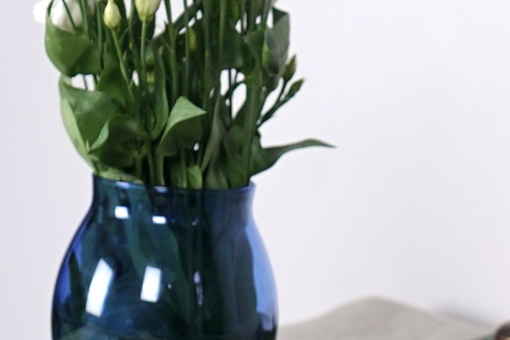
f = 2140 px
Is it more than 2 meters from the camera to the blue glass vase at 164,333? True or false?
false
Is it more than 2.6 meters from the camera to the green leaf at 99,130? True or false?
false
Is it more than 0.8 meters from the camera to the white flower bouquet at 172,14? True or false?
true
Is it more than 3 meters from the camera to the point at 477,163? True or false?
false
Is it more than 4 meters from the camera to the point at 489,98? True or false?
false
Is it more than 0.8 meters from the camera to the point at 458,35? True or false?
true
